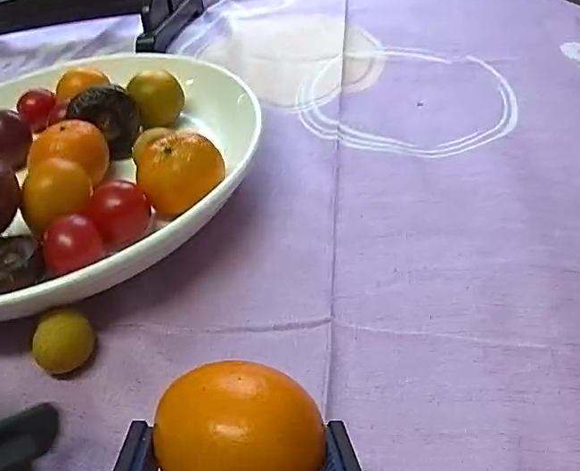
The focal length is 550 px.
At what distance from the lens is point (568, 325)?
0.675ft

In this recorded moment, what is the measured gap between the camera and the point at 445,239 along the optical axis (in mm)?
250

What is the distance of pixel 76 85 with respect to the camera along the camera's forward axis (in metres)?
0.341

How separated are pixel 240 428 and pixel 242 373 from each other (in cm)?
1.4

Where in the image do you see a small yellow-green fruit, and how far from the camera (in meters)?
(62, 341), 0.197 meters

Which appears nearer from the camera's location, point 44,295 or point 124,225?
point 44,295

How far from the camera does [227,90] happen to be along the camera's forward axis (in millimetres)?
328

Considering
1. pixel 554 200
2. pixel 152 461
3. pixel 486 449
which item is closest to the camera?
pixel 152 461

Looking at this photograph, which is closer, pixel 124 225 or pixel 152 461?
pixel 152 461

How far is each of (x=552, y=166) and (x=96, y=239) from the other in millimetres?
246

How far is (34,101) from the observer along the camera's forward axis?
0.341 m

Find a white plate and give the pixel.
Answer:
(226, 136)

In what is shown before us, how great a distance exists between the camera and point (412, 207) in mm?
270

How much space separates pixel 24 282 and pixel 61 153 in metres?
0.082

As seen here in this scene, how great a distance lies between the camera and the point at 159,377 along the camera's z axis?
0.203 m

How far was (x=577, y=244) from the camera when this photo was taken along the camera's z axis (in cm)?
24.1

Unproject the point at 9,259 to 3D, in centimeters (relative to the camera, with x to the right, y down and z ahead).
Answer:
(-12.0, 0.8, 21.4)

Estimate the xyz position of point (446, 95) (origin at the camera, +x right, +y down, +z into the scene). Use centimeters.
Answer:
(10.6, -9.5, 35.3)

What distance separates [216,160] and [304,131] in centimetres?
9.2
